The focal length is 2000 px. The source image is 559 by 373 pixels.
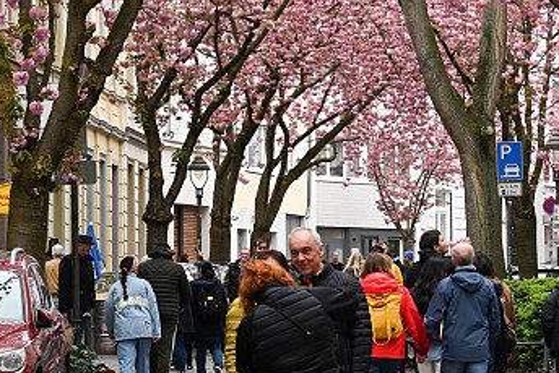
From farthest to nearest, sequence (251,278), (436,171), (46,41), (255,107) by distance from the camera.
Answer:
(436,171), (255,107), (46,41), (251,278)

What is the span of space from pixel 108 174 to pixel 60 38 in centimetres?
887

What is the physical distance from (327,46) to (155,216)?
9.11 meters

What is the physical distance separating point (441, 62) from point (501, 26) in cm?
132

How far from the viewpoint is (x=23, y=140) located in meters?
24.8

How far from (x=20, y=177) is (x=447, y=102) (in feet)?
27.4

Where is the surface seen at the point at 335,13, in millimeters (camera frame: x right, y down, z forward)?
(1203, -3715, 42942)

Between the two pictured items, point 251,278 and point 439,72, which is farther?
point 439,72

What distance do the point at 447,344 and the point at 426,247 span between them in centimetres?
521

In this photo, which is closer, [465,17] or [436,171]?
[465,17]

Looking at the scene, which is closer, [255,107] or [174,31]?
[174,31]

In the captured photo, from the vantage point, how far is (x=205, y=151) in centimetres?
6948

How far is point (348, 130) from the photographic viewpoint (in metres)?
56.9

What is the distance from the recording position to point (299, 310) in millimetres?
10790

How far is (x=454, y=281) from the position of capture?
17.9 meters

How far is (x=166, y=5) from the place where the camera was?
118 ft

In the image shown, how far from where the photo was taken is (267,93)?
43.1m

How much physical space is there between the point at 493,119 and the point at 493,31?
52.4 inches

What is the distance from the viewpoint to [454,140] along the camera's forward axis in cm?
3033

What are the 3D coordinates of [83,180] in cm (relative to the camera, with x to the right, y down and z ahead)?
(-257, -8, 2630)

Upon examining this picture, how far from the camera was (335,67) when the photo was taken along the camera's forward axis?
148 feet

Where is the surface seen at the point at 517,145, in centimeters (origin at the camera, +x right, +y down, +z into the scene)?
(349, -61, 2930)

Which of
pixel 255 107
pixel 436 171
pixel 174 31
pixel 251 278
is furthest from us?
pixel 436 171
